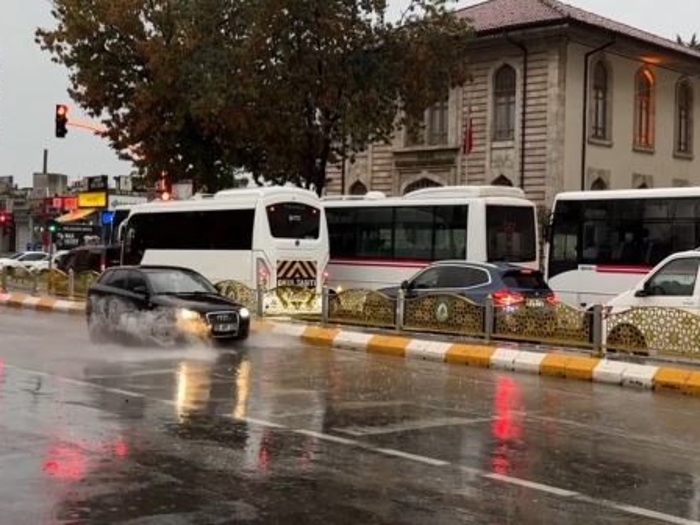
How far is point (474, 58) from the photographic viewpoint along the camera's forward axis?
1654 inches

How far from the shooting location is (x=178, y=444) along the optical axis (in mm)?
9054

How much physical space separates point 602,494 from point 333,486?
6.53 ft

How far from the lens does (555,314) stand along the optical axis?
57.9ft

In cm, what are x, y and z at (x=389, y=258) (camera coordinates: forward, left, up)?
(2862, -109, 11)

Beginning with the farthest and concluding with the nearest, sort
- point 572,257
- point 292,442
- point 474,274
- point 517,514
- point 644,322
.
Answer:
point 572,257 > point 474,274 > point 644,322 > point 292,442 > point 517,514

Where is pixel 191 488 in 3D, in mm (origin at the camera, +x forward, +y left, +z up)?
(7404, 1137, -1621)

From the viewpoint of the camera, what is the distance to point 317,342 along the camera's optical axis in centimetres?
2004

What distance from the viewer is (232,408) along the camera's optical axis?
11.3m

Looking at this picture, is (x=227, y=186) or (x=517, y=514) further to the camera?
(x=227, y=186)

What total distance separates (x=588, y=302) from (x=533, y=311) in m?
5.61

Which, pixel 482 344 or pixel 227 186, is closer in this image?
pixel 482 344

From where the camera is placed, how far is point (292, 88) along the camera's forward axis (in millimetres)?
29955

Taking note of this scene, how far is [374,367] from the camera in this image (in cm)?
1620

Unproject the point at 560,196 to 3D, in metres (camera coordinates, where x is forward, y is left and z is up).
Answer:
(24.41, -4.86, 1.54)

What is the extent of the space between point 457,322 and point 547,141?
21.7 meters

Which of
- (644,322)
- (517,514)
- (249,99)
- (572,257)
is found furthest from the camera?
(249,99)

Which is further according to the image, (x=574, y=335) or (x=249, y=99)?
(x=249, y=99)

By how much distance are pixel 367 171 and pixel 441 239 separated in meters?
19.1

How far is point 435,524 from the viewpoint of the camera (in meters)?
6.66

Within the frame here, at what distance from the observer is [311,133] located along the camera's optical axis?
100 feet

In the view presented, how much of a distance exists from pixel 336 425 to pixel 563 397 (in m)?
4.37

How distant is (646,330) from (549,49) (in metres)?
24.9
